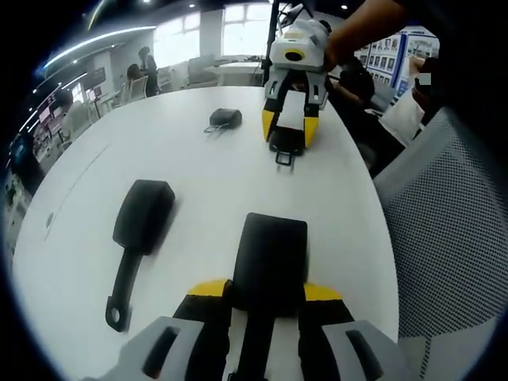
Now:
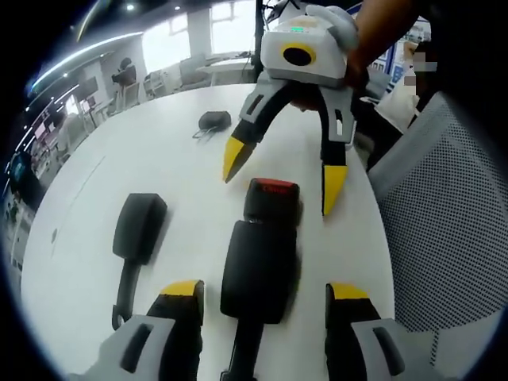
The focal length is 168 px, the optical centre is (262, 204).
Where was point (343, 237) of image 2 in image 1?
[350, 238]
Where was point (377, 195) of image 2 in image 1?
[381, 199]
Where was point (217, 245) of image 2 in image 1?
[226, 239]
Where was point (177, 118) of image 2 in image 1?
[186, 113]
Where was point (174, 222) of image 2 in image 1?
[181, 213]
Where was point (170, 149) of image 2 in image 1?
[179, 142]
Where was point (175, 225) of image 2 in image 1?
[182, 216]
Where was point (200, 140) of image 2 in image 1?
[211, 135]
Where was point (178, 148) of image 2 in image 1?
[188, 141]
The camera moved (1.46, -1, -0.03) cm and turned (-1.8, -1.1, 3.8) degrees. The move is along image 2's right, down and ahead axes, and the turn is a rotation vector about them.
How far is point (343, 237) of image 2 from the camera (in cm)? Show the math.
Match in image 1: (350, 238)
Lens distortion: too large to triangulate
Depth ≈ 15.3 cm
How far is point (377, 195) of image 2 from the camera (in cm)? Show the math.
Match in image 1: (381, 199)
Lens distortion: too large to triangulate
Depth ≈ 20.5 cm
